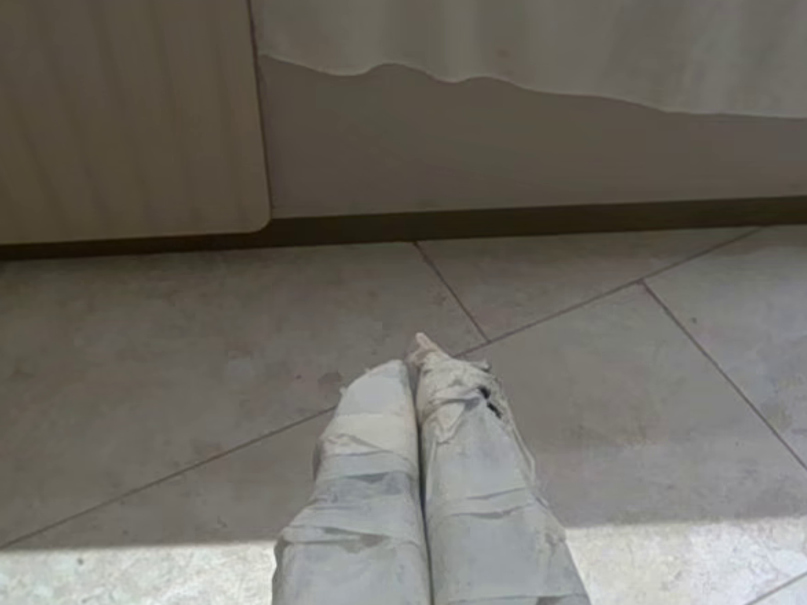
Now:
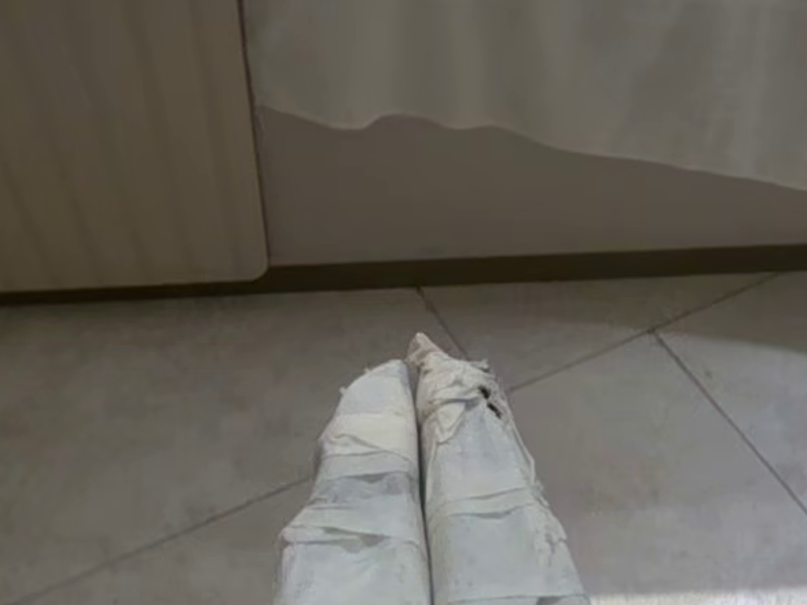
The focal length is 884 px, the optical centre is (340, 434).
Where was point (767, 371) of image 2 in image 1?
[751, 318]
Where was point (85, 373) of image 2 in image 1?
[95, 322]
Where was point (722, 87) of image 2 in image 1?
[703, 36]
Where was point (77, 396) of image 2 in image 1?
[87, 343]
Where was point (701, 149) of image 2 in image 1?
[685, 98]
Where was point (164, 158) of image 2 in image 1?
[171, 108]
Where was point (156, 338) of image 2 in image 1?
[162, 290]
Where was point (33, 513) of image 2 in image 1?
[46, 451]
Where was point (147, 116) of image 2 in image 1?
[156, 65]
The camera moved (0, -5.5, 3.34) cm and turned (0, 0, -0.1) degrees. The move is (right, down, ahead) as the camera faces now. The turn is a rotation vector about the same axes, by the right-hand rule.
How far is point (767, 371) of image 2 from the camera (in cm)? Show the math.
In image 1: (751, 318)
Lens distortion: small
With the camera's turn undone = (751, 318) rotated by (0, 0, 0.1) degrees = (751, 319)
Disparity in y = 319 − 371 = -52 px
Pixels from centre = 319 − 434 = -115 px
Depth = (focal length × move down − pixels from centre × move ahead) / disparity = (884 × (-5.5) − (-115) × 3.34) / (-52) = (-4862 − (-384.1)) / (-52) = -4477.9 / (-52) = 86.1 cm
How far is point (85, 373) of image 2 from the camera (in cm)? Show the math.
In image 1: (95, 322)
Lens distortion: small
With the camera's turn undone = (95, 322) rotated by (0, 0, 0.1) degrees = (95, 322)
Disparity in y = 322 − 373 = -51 px
Pixels from centre = 322 − 434 = -112 px
Depth = (focal length × move down − pixels from centre × move ahead) / disparity = (884 × (-5.5) − (-112) × 3.34) / (-51) = (-4862 − (-374.08)) / (-51) = -4487.92 / (-51) = 88.0 cm
